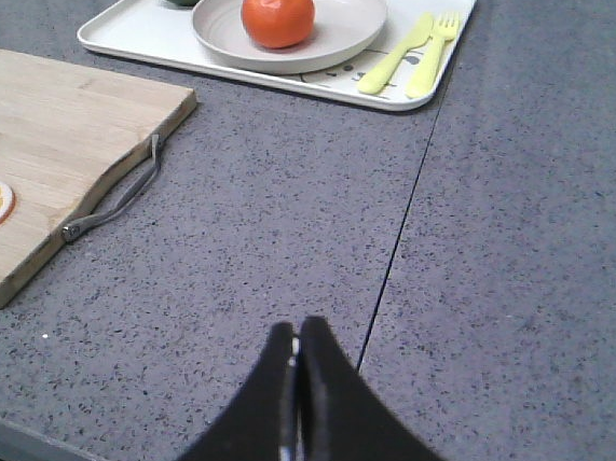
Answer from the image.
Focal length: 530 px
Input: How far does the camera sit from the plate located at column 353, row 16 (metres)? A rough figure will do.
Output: Depth: 0.58 metres.
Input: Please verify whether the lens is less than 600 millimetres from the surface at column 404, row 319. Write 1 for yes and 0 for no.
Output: 1
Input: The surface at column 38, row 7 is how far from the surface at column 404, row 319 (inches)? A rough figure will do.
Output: Best guess: 23 inches.
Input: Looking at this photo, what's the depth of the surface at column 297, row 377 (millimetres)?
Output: It's roughly 91 millimetres from the lens.
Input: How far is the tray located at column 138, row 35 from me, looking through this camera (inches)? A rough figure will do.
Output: About 22 inches from the camera.
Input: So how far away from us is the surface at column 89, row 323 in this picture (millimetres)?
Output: It's about 318 millimetres away.
